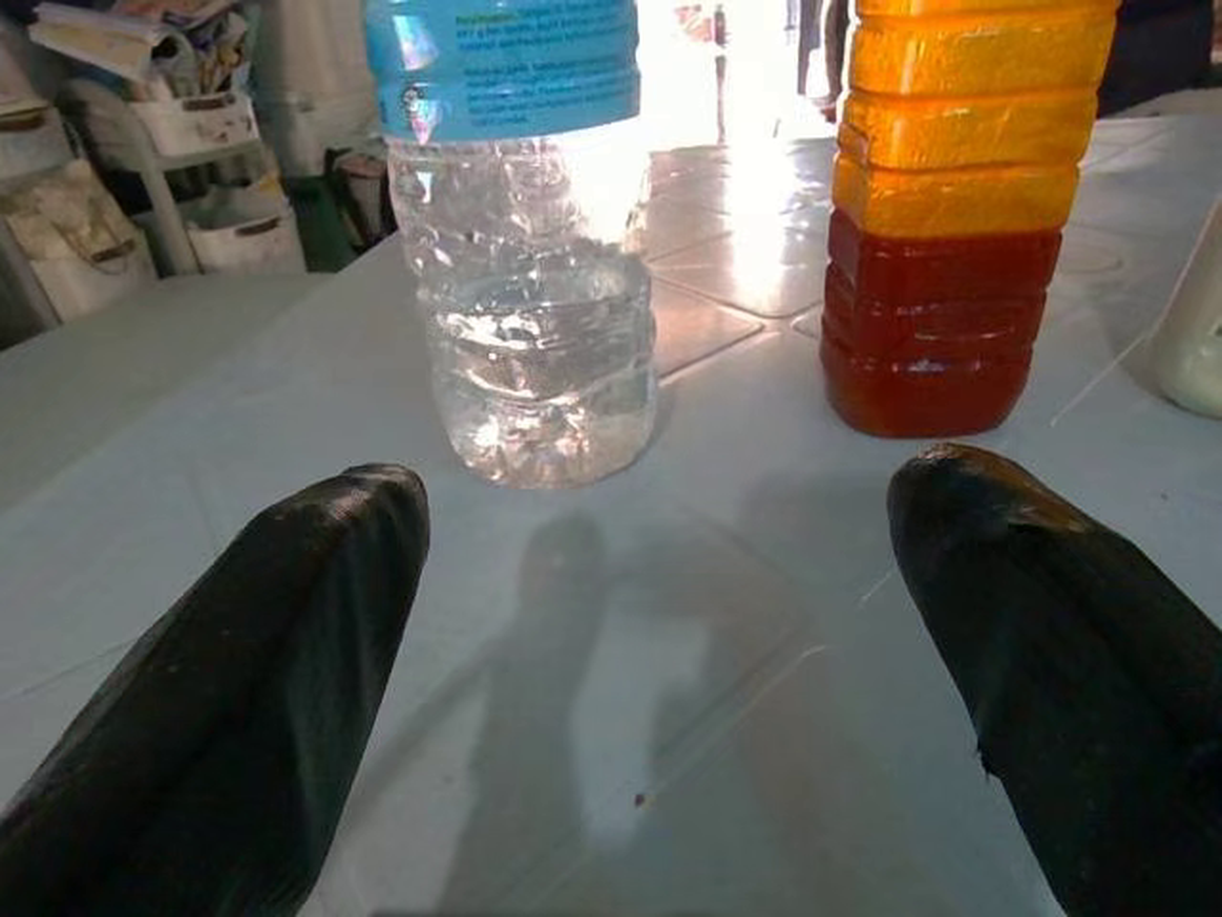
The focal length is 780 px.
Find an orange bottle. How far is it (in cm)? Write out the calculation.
Pixel: (969, 106)
Edges: (832, 194), (1061, 227)
Apparent size = √((1061 − 832)² + (227 − 194)²) = 231 px
Actual size ≈ 5.9 cm
Distance = focal length × actual size / apparent size = 780 × 5.9 / 231 = 19.9 cm
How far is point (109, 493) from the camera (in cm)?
24.7
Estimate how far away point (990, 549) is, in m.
0.08
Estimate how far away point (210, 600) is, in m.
0.07
